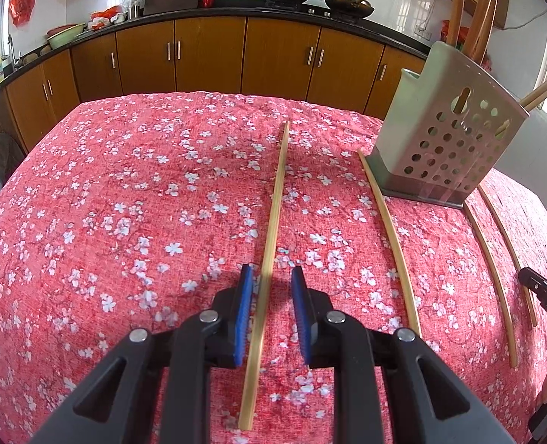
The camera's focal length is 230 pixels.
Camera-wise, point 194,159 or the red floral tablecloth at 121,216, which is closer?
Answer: red floral tablecloth at 121,216
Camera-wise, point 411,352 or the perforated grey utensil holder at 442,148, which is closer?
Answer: point 411,352
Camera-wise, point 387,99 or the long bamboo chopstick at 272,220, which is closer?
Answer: long bamboo chopstick at 272,220
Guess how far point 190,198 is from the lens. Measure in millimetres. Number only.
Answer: 163
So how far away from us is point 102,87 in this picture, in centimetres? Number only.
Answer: 98.4
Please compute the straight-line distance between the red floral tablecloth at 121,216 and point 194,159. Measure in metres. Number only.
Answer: 0.080
